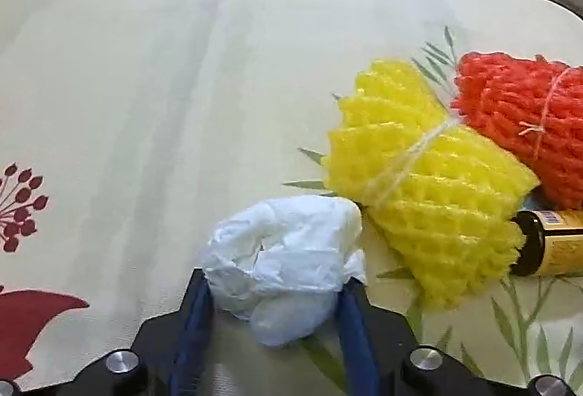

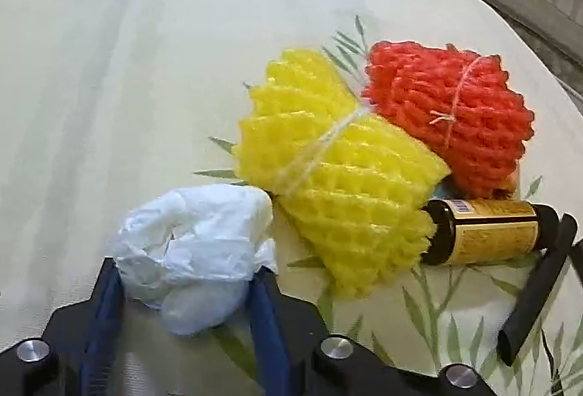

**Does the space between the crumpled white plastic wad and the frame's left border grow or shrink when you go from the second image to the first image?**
grow

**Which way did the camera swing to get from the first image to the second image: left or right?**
right

